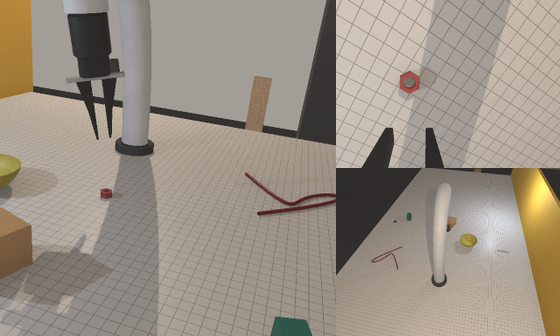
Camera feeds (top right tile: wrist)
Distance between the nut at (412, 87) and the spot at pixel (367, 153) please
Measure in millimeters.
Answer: 97 millimeters.
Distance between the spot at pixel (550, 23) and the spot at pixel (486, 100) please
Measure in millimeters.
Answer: 101 millimeters.
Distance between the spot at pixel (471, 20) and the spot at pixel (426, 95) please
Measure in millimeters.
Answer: 87 millimeters.
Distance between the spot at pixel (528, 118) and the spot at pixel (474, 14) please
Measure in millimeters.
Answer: 142 millimeters.
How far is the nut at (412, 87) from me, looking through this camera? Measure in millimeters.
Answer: 193 millimeters.
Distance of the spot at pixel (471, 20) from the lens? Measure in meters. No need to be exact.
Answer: 0.20 meters.
